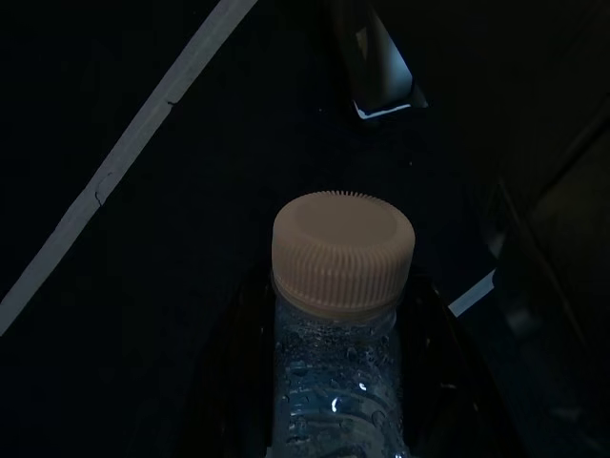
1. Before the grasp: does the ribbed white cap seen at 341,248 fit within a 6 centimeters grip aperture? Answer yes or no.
yes
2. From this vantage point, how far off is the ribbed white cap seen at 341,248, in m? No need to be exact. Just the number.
0.07
